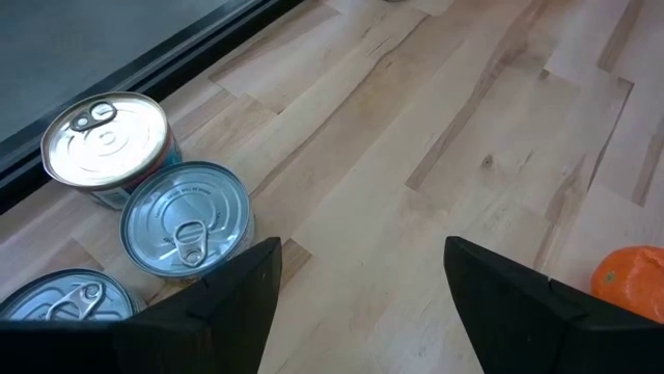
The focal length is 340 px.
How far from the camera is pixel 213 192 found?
9.31 inches

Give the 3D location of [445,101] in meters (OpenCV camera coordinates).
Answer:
(0.110, -0.088, 0.333)

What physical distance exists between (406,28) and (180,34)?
0.24 metres

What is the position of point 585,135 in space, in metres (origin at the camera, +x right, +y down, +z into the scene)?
(0.242, -0.053, 0.321)

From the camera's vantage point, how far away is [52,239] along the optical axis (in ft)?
0.81

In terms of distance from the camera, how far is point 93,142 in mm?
242

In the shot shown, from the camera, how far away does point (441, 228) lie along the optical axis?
10.50 inches

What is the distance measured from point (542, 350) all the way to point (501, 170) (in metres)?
0.26

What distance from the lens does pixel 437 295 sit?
241 millimetres

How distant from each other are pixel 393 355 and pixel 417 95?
23.9cm

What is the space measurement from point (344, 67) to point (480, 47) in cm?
16.0

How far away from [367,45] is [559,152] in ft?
0.72

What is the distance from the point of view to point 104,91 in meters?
0.30

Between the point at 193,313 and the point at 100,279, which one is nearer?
the point at 193,313

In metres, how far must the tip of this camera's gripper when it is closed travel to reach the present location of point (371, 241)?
0.15

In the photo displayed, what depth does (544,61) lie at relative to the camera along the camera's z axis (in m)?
0.37

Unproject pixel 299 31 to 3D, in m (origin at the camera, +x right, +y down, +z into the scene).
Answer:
(-0.040, -0.177, 0.373)

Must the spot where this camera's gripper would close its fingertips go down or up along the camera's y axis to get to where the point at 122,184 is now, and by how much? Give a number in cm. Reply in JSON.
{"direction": "up", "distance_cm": 2.3}

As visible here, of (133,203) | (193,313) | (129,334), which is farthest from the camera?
(133,203)

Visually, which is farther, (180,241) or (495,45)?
(495,45)

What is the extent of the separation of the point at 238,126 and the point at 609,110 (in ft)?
1.21

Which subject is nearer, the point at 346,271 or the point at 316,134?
the point at 346,271

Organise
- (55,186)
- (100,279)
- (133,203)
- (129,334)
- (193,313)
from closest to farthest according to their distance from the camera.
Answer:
(129,334), (193,313), (100,279), (133,203), (55,186)

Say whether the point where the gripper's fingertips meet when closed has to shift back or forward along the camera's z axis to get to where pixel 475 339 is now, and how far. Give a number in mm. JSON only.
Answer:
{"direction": "back", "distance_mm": 22}

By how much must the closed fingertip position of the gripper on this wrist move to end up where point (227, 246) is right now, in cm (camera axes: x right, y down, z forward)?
(-7.9, 1.7, 10.8)

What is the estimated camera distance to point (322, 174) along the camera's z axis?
286 millimetres

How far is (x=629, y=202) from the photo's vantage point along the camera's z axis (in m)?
0.29
